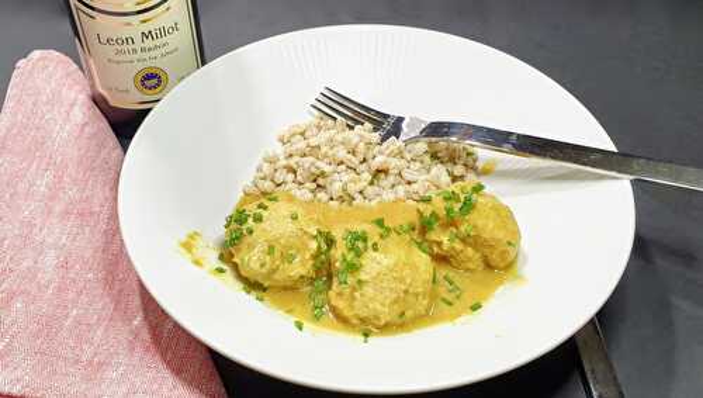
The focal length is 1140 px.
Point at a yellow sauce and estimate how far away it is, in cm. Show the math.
Location: (343, 222)
Edge pixels: (180, 245), (512, 279)
Apparent span = sqrt((512 - 180)^2 + (279 - 245)^2) = 334 px
True span ≈ 17.7 cm
Depth = focal length * true span / apparent span = 1140 * 17.7 / 334 = 60.4 cm
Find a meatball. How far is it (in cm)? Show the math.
Location: (383, 284)
Edge pixels: (331, 304), (432, 266)
Apparent span = sqrt((432 - 331)^2 + (304 - 266)^2) = 108 px
True span ≈ 5.4 cm
Depth = focal length * true span / apparent span = 1140 * 5.4 / 108 = 57.0 cm
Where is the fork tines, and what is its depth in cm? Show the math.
Location: (347, 108)
Edge pixels: (315, 99), (385, 121)
Apparent span = sqrt((385 - 315)^2 + (121 - 99)^2) = 73 px
True span ≈ 4.5 cm
Depth = focal length * true span / apparent span = 1140 * 4.5 / 73 = 70.3 cm
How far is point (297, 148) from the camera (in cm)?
66.6
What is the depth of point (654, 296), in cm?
64.5
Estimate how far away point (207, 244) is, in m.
0.621
